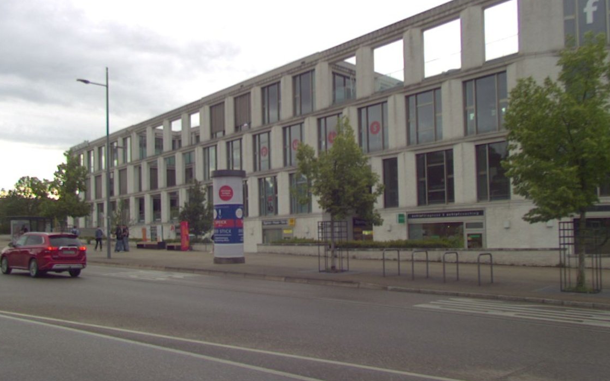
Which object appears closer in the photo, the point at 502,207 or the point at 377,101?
the point at 502,207

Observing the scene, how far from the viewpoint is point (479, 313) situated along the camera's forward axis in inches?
454

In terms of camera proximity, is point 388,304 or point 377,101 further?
point 377,101

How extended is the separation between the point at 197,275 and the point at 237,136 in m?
30.8

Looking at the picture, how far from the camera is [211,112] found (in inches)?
2172

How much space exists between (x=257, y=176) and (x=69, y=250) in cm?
3067

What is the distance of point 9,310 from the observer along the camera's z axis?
10351mm

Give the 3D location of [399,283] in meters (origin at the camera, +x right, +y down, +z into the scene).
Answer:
(2.82, 2.74, 16.70)

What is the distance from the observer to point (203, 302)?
42.2 ft

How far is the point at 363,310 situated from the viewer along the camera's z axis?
473 inches

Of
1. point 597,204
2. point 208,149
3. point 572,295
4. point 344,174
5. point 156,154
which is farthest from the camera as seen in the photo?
point 156,154

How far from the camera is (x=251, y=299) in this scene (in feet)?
45.3

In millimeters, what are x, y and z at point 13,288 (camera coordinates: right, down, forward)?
(-8370, 2742, 14923)

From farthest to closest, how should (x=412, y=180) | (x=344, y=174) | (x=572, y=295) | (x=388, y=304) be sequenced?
(x=412, y=180)
(x=344, y=174)
(x=572, y=295)
(x=388, y=304)

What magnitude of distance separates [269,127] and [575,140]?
34.5m

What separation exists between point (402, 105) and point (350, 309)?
89.9ft

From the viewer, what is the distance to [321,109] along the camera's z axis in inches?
1695

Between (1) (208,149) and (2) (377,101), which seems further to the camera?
(1) (208,149)

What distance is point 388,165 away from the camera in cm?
3874

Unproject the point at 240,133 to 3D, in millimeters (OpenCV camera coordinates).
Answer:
(-6203, -5305, 51644)

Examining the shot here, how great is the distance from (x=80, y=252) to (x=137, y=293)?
17.2 feet

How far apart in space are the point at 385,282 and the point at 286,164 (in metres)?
30.6

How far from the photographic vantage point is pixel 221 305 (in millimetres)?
12294
